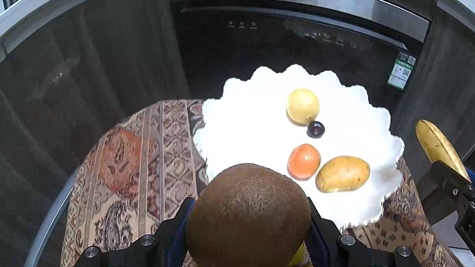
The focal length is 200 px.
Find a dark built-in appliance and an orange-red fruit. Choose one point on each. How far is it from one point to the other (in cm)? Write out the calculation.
Dark built-in appliance: pixel (283, 50), depth: about 41.3 cm
Orange-red fruit: pixel (303, 160), depth: about 24.8 cm
Gap in the image plane: about 23.7 cm
Depth gap = 41.3 - 24.8 = 16.5 cm
Straight-line distance = sqrt(gap in the image plane^2 + depth gap^2) = sqrt(23.7^2 + 16.5^2) = 28.9 cm
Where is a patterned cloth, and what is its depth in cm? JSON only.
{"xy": [133, 162], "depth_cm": 30.4}
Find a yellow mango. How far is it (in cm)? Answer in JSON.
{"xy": [343, 174], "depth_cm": 23.5}
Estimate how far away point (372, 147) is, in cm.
26.7
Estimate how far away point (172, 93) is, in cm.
63.2
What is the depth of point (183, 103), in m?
0.391
